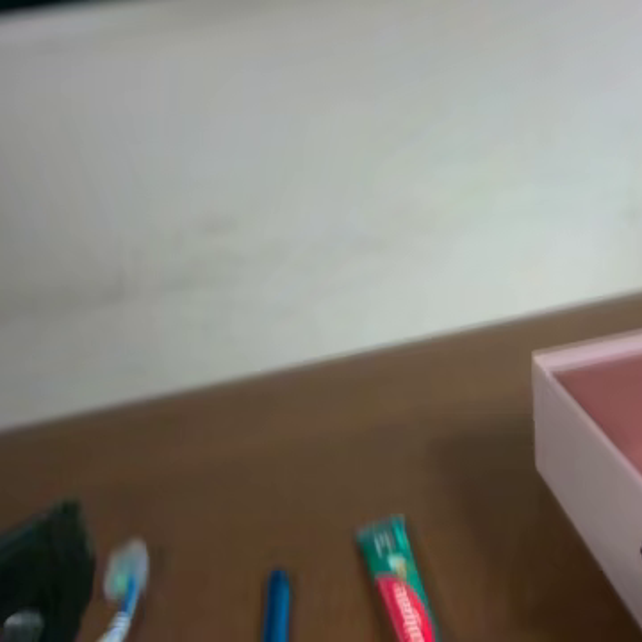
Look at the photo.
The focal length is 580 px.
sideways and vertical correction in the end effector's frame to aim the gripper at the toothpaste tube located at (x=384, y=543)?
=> right: 0.005 metres; down: 0.214 metres
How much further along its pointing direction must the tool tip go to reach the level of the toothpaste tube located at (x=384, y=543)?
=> 0.197 metres
